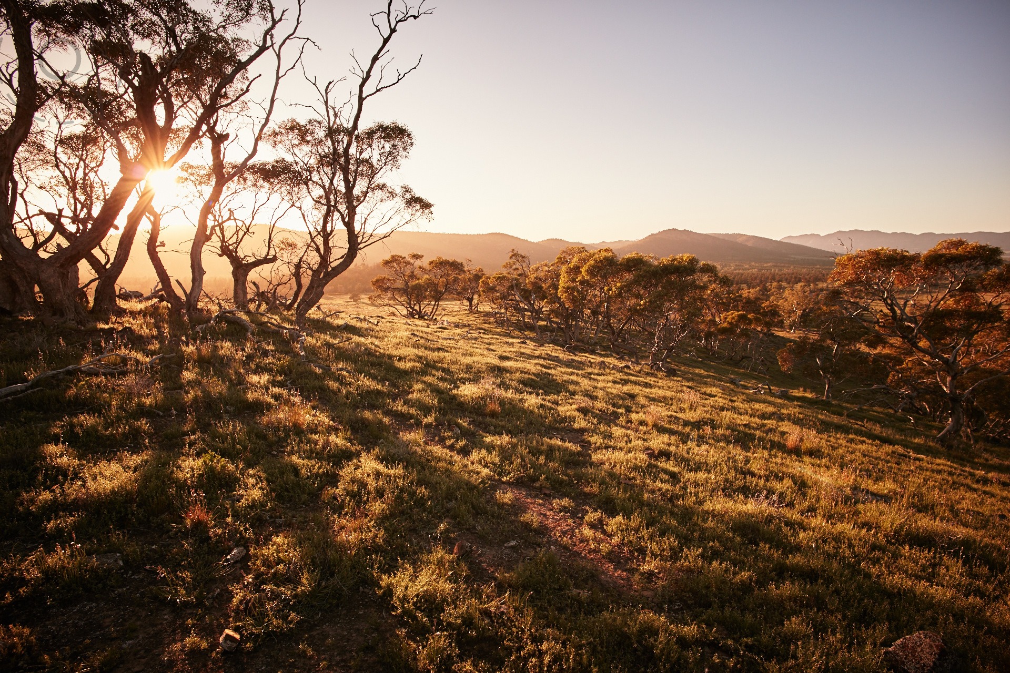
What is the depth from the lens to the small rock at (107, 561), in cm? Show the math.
Edges: (93, 560), (122, 560)
Actual size parallel to the image plane ≈ 33.5 cm
Size in the image = 122 − 93 = 29 px
Focal length ≈ 380 px
Depth = focal length × actual size ÷ size in the image = 380 × 33.5 ÷ 29 = 439.0 cm
